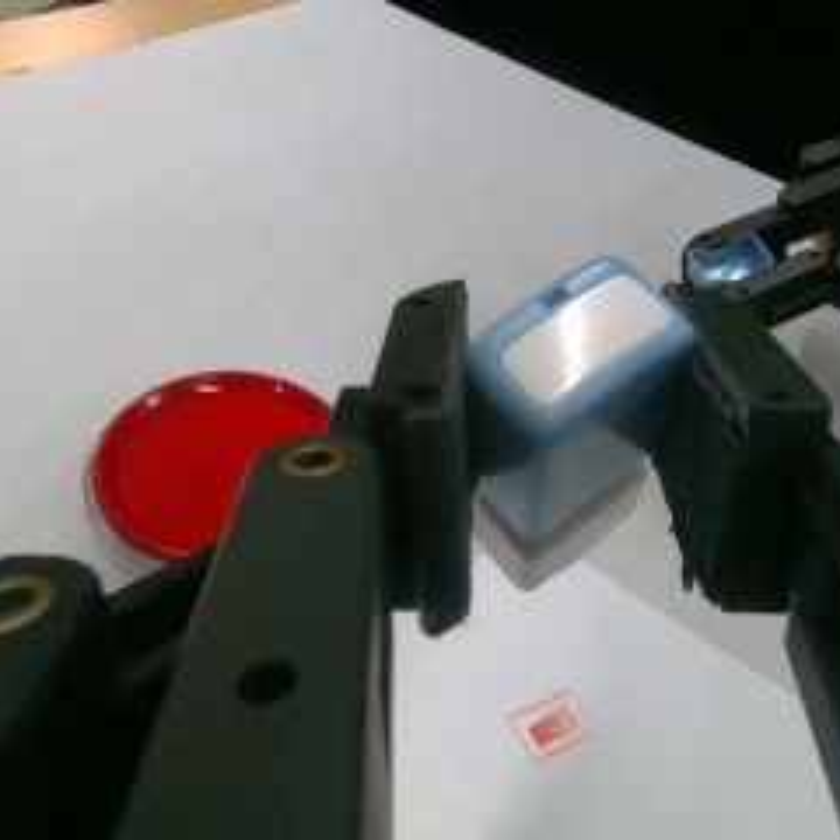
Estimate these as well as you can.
[INFO] the light-blue stamp block located at (x=575, y=397) span across: 3.2 cm.
[INFO] sensor-to-light-blue stamp block located at (x=575, y=397) distance: 8.8 cm.
